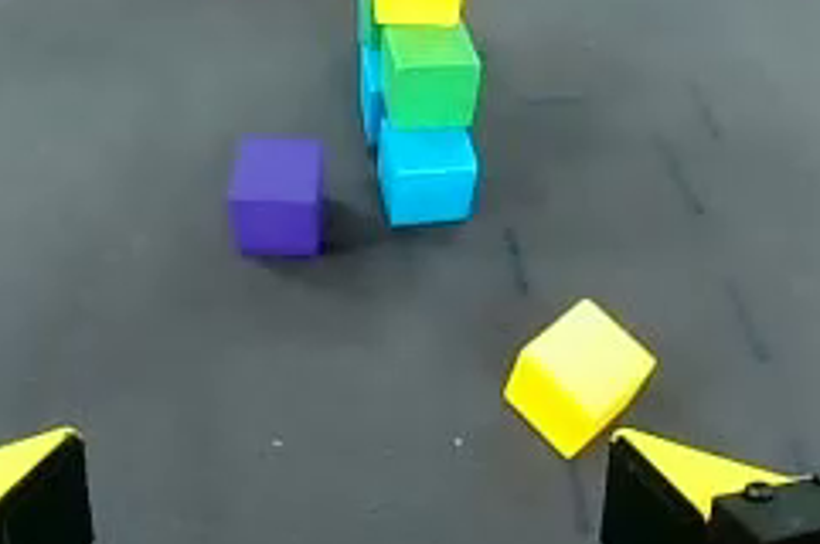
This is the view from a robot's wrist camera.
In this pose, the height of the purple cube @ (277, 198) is 3.0 centimeters.
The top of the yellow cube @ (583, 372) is 3.1 centimeters above the tabletop.
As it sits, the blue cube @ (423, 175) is 3.1 centimeters tall.
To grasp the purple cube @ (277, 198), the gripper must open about 3.2 centimeters.
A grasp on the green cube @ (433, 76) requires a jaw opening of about 3.3 centimeters.
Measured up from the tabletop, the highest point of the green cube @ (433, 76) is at 6.1 centimeters.
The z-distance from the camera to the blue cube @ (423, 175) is 25.0 centimeters.
